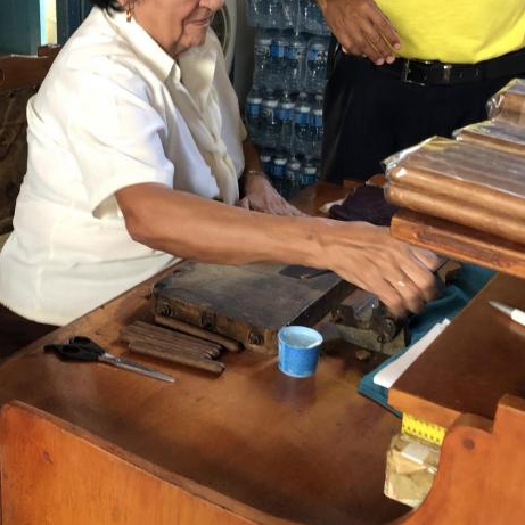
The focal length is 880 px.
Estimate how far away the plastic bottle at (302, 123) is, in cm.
430.9
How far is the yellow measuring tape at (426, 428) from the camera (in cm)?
84.0
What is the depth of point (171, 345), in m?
1.225
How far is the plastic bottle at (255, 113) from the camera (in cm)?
446.9
